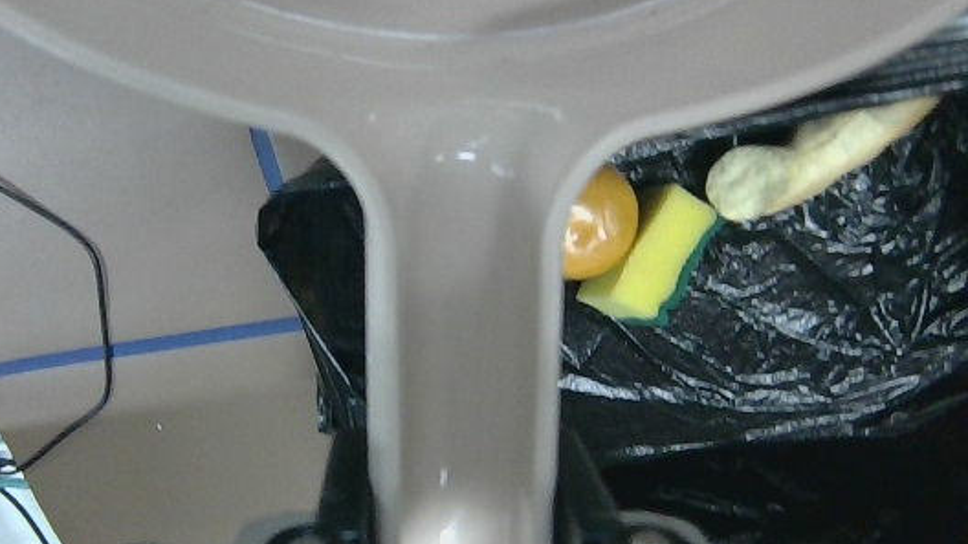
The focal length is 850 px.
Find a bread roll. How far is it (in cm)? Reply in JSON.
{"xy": [598, 222], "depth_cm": 38.4}
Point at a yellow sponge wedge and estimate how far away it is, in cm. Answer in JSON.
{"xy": [648, 248], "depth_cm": 39.3}
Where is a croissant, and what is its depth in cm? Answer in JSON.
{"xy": [802, 163], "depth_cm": 35.6}
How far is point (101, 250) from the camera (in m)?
0.460
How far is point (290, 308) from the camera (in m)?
0.456
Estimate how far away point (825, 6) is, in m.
0.151
